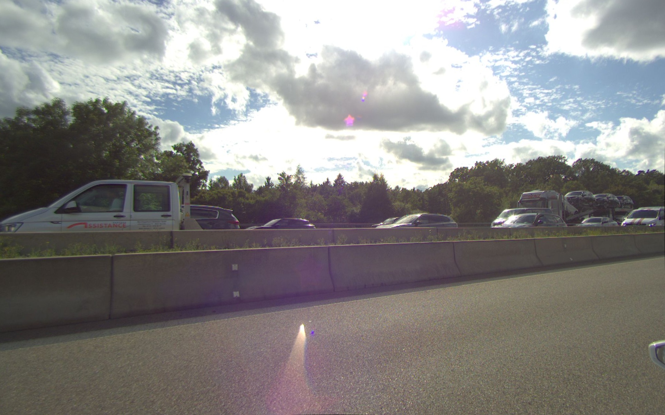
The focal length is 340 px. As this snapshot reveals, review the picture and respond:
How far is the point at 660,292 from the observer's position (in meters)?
6.59

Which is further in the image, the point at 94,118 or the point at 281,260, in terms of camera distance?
the point at 94,118

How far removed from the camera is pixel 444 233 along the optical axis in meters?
10.1

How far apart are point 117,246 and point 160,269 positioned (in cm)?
119

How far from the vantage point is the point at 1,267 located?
422 cm

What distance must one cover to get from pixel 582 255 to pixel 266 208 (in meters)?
27.6

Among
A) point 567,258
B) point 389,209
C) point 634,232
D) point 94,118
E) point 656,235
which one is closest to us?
point 567,258

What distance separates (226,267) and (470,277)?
534cm

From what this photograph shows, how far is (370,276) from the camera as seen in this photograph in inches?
269

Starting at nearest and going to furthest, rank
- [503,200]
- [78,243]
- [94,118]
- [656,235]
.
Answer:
[78,243]
[656,235]
[94,118]
[503,200]

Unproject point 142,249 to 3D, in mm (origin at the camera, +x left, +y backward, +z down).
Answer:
(2996, -5314, 587)

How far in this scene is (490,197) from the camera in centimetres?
5763

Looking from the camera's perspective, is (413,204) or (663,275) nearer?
(663,275)

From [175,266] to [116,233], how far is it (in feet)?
5.40

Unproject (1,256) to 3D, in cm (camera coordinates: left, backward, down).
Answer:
(412, -422, 56)

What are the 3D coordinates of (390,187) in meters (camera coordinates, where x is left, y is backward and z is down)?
(-7.33, -45.40, -2.94)

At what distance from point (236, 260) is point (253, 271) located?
35cm

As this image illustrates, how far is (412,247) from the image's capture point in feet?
25.3

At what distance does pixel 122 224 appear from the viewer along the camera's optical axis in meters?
6.99

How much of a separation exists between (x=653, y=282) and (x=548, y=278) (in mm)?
2148

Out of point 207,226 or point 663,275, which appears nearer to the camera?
point 207,226

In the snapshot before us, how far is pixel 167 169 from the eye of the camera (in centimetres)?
3489

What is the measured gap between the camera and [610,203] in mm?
36439
